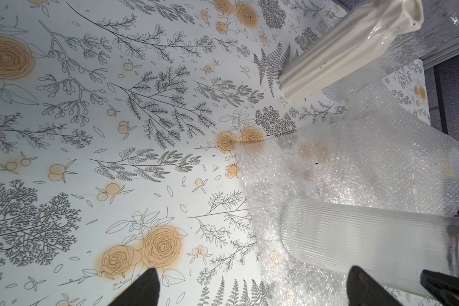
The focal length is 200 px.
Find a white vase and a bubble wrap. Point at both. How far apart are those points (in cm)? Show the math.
White vase: at (389, 16), depth: about 20.3 cm
Bubble wrap: at (377, 159), depth: about 45.1 cm
Gap across the image: about 19.5 cm
Depth gap = 45.1 - 20.3 = 24.8 cm
Total distance = sqrt(gap across the image^2 + depth gap^2) = sqrt(19.5^2 + 24.8^2) = 31.5 cm
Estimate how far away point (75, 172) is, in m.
0.197
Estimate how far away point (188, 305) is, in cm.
23.0
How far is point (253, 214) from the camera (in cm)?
28.6
